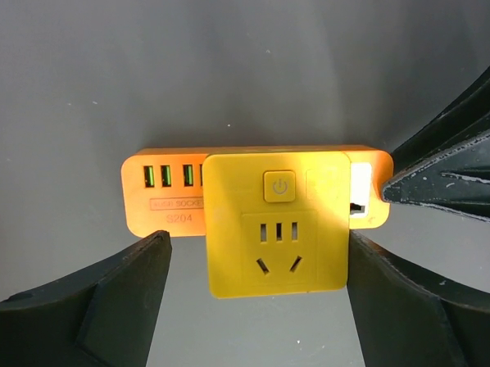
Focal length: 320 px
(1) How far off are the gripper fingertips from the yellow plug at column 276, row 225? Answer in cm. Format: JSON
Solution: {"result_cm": 2.1}
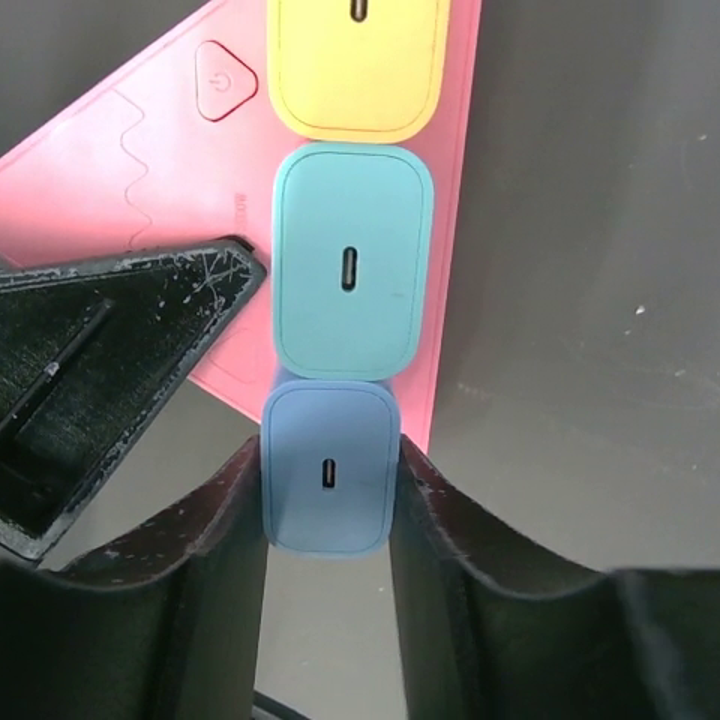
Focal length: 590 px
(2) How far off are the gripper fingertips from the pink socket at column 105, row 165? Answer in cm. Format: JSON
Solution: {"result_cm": 8.5}
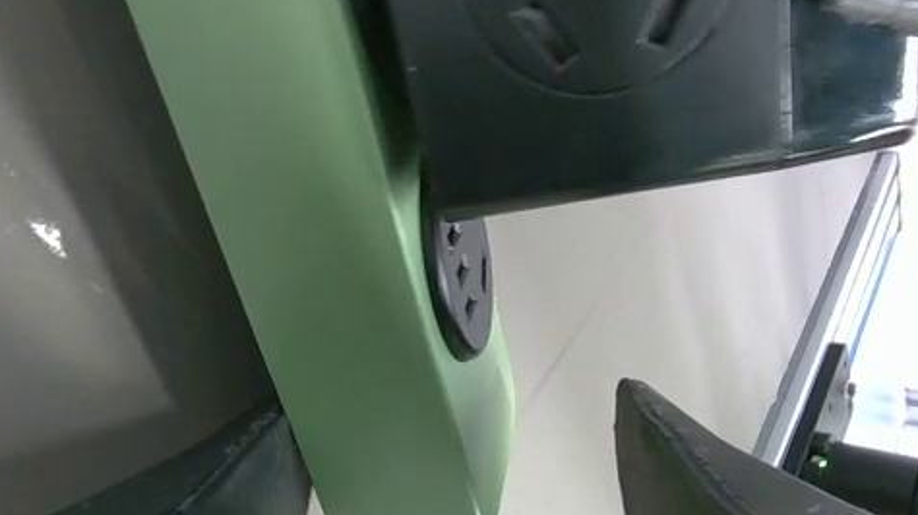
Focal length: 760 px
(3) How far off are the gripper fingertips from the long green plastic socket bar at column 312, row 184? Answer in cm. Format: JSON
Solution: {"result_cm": 6.3}
